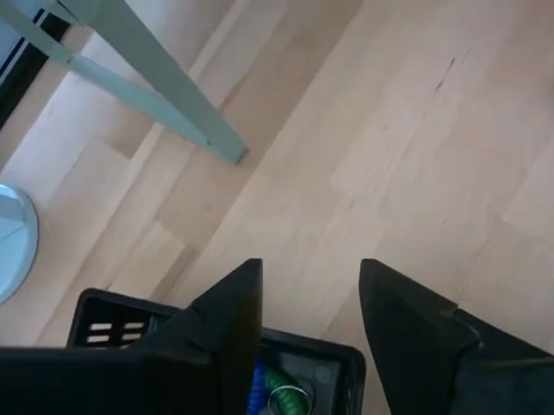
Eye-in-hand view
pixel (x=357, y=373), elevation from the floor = 55 mm
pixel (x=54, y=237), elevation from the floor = 0 mm
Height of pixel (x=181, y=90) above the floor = 87 mm
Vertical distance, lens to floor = 224 mm
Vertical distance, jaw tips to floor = 114 mm
